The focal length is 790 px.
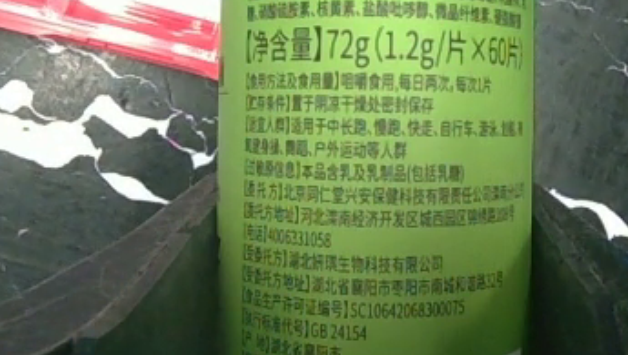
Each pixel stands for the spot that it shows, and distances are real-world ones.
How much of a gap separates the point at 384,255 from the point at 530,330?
3.4 centimetres

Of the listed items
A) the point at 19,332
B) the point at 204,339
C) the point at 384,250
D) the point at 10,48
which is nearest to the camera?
the point at 19,332

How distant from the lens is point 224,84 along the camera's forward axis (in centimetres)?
11.5

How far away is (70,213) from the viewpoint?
18.9 centimetres

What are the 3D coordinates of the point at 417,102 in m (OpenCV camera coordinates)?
(0.014, -0.010, 0.100)

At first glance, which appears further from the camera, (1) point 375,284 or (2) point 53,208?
(2) point 53,208

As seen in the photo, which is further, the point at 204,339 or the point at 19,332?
the point at 204,339

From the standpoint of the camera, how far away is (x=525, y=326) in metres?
0.12

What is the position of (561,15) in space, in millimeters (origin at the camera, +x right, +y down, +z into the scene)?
(65, -42, 197)

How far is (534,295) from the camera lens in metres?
0.12

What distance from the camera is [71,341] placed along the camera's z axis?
0.08 m

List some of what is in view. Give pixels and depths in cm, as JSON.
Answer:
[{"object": "uncapped green bottle", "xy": [375, 113], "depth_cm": 10.0}]

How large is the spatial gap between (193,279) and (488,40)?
0.174 ft

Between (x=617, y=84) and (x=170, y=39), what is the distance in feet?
0.38

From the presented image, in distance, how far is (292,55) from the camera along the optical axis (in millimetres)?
103

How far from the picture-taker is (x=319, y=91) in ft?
0.33

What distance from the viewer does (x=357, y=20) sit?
99 mm
